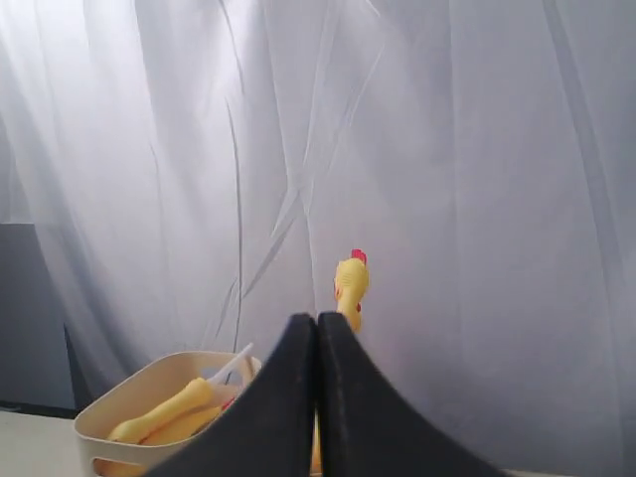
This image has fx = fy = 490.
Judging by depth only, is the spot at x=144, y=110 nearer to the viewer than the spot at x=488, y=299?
No
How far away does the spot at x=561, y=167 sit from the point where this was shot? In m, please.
0.703 m
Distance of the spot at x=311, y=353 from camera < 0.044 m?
No
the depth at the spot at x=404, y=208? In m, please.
0.788 m
